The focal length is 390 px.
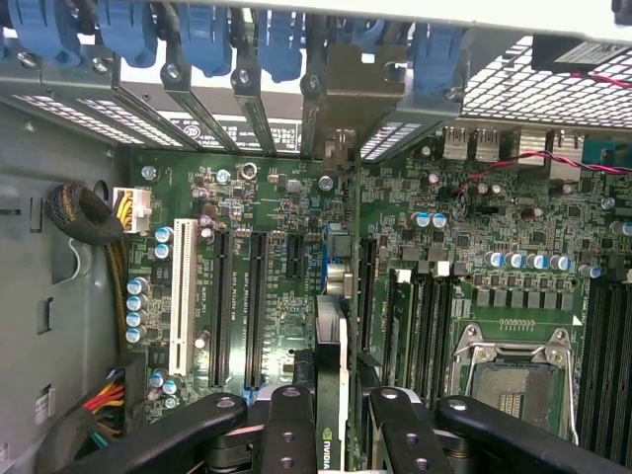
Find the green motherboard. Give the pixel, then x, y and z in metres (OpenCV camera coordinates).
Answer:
(464, 247), at (0.088, 0.003, 0.229)

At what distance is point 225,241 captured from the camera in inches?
8.62

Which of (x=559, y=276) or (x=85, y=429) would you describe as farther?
(x=559, y=276)

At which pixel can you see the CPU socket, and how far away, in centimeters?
[513,381], 23.3 centimeters

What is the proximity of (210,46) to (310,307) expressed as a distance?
157 millimetres

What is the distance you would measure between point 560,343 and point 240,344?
0.193m

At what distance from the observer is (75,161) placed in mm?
176

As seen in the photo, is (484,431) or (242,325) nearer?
(484,431)

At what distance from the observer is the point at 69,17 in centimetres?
10.0

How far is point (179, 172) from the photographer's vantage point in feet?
0.717

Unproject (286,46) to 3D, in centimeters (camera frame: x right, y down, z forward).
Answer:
(-0.7, -5.1, 10.0)

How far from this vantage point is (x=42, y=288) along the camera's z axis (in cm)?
16.0

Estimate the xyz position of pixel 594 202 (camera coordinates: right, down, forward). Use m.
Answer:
(0.168, -0.023, 0.231)

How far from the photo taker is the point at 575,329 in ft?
0.771

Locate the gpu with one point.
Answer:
[334, 341]

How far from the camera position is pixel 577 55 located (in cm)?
8.9

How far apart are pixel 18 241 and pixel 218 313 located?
105 mm

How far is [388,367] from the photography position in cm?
22.9

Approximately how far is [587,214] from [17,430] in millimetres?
305

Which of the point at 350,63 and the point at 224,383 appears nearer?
the point at 350,63
